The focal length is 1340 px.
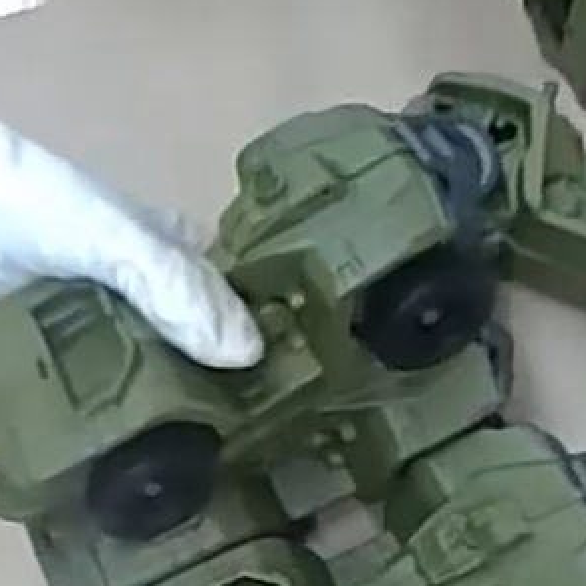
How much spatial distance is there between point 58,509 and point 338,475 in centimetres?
11.8

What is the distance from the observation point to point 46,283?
47.0cm

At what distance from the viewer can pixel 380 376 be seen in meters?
0.483

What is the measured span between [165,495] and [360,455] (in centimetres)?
8.9

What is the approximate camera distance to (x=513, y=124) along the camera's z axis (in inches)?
21.55

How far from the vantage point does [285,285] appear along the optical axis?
0.452 meters

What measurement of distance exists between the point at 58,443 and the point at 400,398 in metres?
0.130

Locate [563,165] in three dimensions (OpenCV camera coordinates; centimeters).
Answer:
(11.1, -5.2, 56.0)

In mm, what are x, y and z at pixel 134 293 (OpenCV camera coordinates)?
(-52, 0, 435)

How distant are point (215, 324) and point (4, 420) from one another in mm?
78

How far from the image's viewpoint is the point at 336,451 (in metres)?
0.519

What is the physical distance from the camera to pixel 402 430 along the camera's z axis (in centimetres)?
48.8

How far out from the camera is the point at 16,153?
46.3 cm

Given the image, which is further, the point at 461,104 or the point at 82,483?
the point at 461,104

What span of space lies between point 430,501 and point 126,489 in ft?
0.371

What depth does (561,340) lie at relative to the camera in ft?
1.859

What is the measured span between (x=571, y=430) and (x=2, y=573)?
255 millimetres

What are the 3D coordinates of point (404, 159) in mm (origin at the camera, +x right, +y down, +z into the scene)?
(37, -43, 448)

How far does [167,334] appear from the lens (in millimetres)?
430
